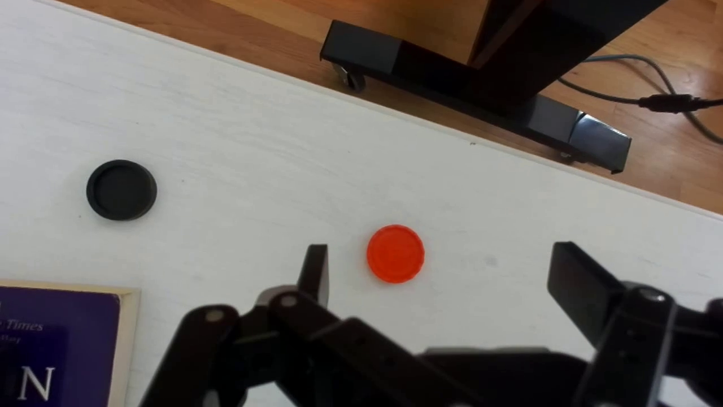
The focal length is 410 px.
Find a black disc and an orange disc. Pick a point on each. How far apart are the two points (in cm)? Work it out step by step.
Black disc: pixel (121, 182), depth ≈ 21.4 cm
Orange disc: pixel (395, 249), depth ≈ 22.7 cm
Gap in the image plane ≈ 14.7 cm
Depth gap = 22.7 - 21.4 = 1.3 cm
Total distance = sqrt(gap in the image plane^2 + depth gap^2) = sqrt(14.7^2 + 1.3^2) = 14.8 cm
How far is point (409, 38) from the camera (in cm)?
93.5
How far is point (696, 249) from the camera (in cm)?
25.2
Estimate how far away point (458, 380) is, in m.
0.078
